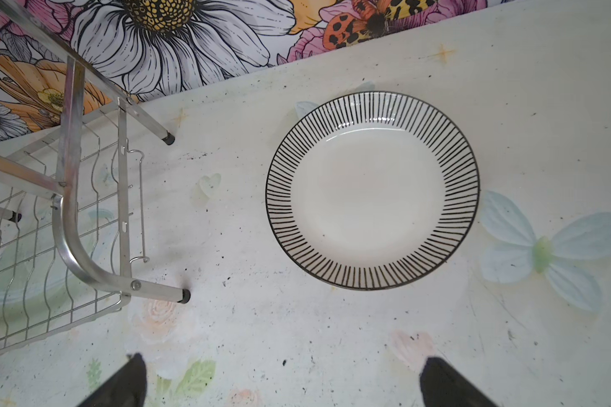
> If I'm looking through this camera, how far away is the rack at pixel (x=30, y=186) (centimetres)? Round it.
22 centimetres
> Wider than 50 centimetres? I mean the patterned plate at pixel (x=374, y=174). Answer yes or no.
no
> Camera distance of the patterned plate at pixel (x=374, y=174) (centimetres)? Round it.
32 centimetres
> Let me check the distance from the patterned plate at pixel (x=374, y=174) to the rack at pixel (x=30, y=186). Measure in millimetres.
313 millimetres
